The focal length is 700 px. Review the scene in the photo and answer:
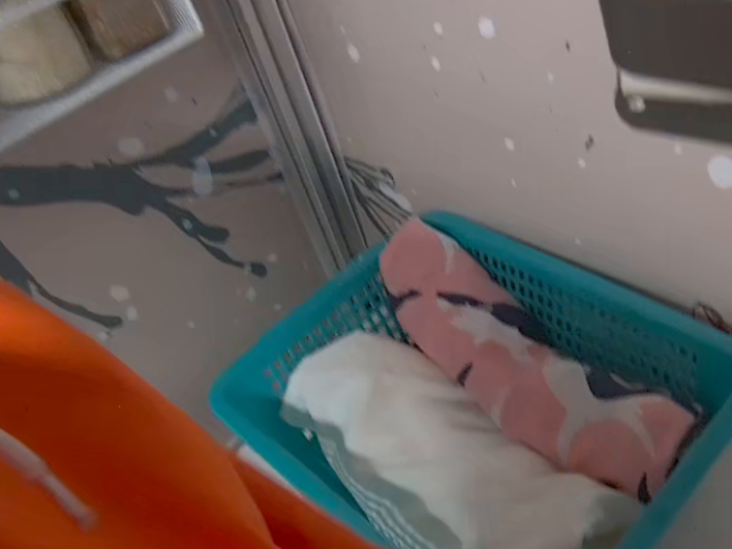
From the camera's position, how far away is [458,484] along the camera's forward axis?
487 mm

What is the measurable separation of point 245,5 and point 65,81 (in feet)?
0.657

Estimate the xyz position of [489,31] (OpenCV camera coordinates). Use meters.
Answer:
(0.097, -0.168, 0.536)

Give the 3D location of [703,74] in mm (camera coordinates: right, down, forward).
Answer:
(120, -66, 236)

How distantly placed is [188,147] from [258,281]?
13.9cm

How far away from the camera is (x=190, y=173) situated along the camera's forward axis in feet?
2.104

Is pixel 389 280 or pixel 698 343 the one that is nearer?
pixel 698 343

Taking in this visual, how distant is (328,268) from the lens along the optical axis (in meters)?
0.767

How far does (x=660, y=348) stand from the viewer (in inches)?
19.74

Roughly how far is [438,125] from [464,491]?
30.0 centimetres

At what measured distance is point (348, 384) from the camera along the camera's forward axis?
0.583m

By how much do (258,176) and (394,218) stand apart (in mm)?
138

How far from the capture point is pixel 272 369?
1.971ft

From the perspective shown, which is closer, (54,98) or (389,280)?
(54,98)

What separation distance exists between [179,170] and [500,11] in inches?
11.50

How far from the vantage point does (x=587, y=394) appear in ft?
1.602

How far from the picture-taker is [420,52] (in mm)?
591

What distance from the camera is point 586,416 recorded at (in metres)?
0.481

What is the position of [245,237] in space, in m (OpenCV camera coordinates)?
(-0.105, -0.029, 0.692)

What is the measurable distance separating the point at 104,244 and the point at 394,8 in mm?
290
